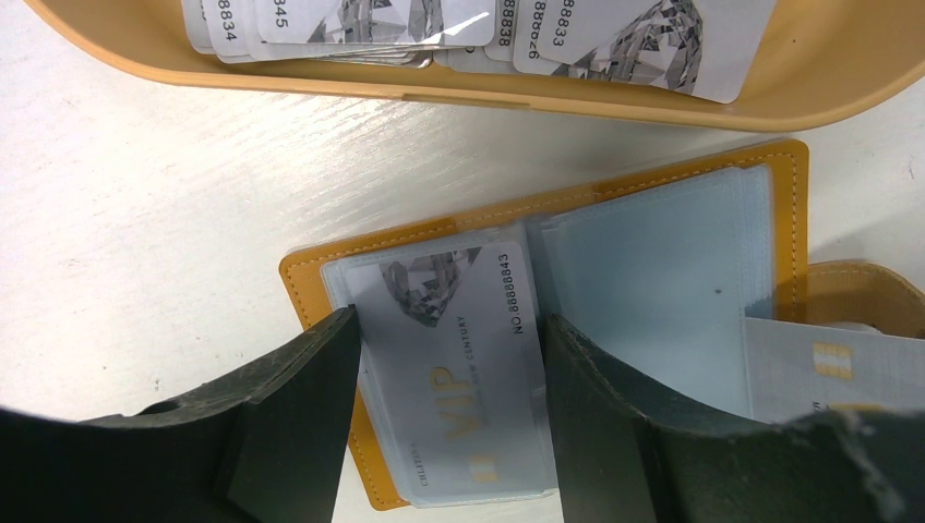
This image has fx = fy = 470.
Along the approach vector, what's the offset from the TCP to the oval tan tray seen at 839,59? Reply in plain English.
Counting only the direction the gripper points, the oval tan tray seen at 839,59 is ahead of the jaw tips by 0.9 inches.

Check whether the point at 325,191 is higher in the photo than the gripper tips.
Yes.

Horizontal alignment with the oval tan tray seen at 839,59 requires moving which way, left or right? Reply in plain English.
The oval tan tray seen at 839,59 is positioned to the gripper's right.

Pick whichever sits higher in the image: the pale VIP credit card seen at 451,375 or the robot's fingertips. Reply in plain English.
In the image, the robot's fingertips appear higher than the pale VIP credit card seen at 451,375.

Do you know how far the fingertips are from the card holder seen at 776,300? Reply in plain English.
Right now, the card holder seen at 776,300 is 4.0 inches from the gripper tips.

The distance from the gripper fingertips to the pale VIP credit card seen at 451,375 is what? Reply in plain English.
The distance from the fingertips to the pale VIP credit card seen at 451,375 is 0.7 inches.

